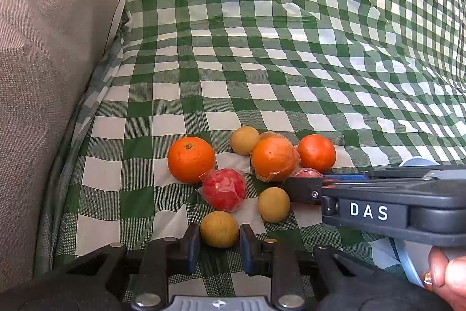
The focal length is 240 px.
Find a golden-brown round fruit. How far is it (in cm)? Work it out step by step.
Pixel: (219, 229)
Endpoints: (219, 210), (219, 247)
Size in the image = 247 − 210 = 37 px
True size ≈ 2.4 cm
Distance = focal length × true size ÷ size in the image = 240 × 2.4 ÷ 37 = 15.6 cm
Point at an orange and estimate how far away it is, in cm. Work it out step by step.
Pixel: (190, 156)
Endpoints: (173, 175), (206, 142)
Size in the image = √((206 − 173)² + (175 − 142)²) = 47 px
True size ≈ 3.7 cm
Distance = focal length × true size ÷ size in the image = 240 × 3.7 ÷ 47 = 18.9 cm
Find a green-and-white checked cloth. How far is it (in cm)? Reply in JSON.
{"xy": [359, 50], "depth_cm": 38.7}
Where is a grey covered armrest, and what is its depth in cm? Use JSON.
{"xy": [35, 38], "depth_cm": 11.4}
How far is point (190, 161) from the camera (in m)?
0.180
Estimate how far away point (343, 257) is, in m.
0.081
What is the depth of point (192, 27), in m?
0.382
